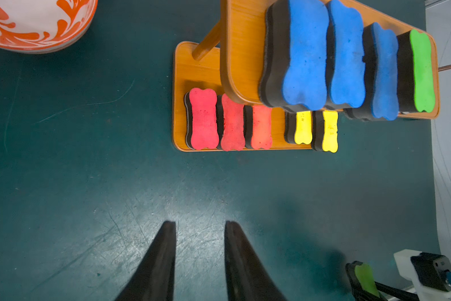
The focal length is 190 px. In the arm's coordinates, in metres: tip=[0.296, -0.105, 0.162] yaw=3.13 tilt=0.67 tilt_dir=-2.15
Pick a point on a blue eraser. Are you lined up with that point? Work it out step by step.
Blue eraser: at (345, 68)
Spot straight below the gripper: (152, 179)
Gap right in the picture ≈ 0.101 m
Gap up in the picture ≈ 0.089 m
Picture right, in the arm's axes = (cos(yaw), sin(yaw)) = (cos(3.13), sin(3.13)) = (-1.000, 0.012)
Picture up, in the arm's axes = (-sin(yaw), cos(yaw)) = (-0.012, -1.000)
Move = gap right × picture right + gap up × picture up = 0.101 × (-1.000, 0.012) + 0.089 × (-0.012, -1.000) = (-0.102, -0.088) m
Goal = tip + move = (0.296, -0.105) + (-0.102, -0.088) = (0.194, -0.193) m
Distance to move = √((-0.102)² + (-0.088)²) = 0.135 m
Lined up (within 0.02 m)? 0.135 ≥ 0.02, so no
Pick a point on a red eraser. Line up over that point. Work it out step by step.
Red eraser: at (201, 99)
Spot straight below the gripper: (152, 179)
Gap right in the picture ≈ 0.052 m
Gap up in the picture ≈ 0.092 m
Picture right, in the arm's axes = (cos(yaw), sin(yaw)) = (cos(3.13), sin(3.13)) = (-1.000, 0.012)
Picture up, in the arm's axes = (-sin(yaw), cos(yaw)) = (-0.012, -1.000)
Move = gap right × picture right + gap up × picture up = 0.052 × (-1.000, 0.012) + 0.092 × (-0.012, -1.000) = (-0.053, -0.091) m
Goal = tip + move = (0.296, -0.105) + (-0.053, -0.091) = (0.243, -0.196) m
Distance to move = √((-0.053)² + (-0.091)²) = 0.105 m
Lined up already (within 0.02 m)? 0.105 ≥ 0.02, so no
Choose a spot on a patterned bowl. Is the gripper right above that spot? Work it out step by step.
Patterned bowl: at (20, 4)
Spot straight below the gripper: (152, 179)
Gap right in the picture ≈ -0.130 m
Gap up in the picture ≈ 0.166 m
Picture right, in the arm's axes = (cos(yaw), sin(yaw)) = (cos(3.13), sin(3.13)) = (-1.000, 0.012)
Picture up, in the arm's axes = (-sin(yaw), cos(yaw)) = (-0.012, -1.000)
Move = gap right × picture right + gap up × picture up = -0.130 × (-1.000, 0.012) + 0.166 × (-0.012, -1.000) = (0.128, -0.168) m
Goal = tip + move = (0.296, -0.105) + (0.128, -0.168) = (0.424, -0.273) m
Distance to move = √(0.128² + (-0.168)²) = 0.211 m
Lined up (within 0.02 m)? 0.211 ≥ 0.02, so no
